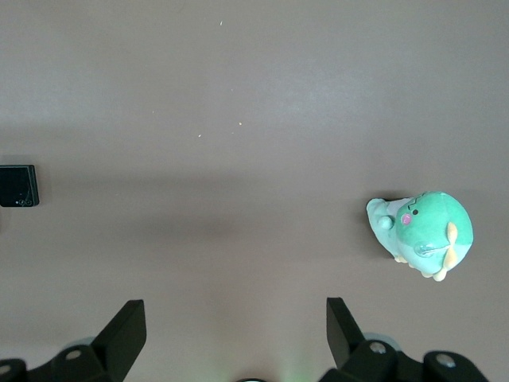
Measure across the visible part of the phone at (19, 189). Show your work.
Actual size ≈ 8.3 cm
Endpoints: (19, 165), (19, 206)
Apparent size = 206 - 165 = 41 px
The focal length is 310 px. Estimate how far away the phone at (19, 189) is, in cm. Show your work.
Depth = focal length × actual size / apparent size = 310 × 8.3 / 41 = 62.8 cm
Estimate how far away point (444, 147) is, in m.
0.580
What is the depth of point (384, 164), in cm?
58.9
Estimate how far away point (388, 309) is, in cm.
64.9
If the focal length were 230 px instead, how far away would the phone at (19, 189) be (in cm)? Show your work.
Depth = focal length × actual size / apparent size = 230 × 8.3 / 41 = 46.6 cm
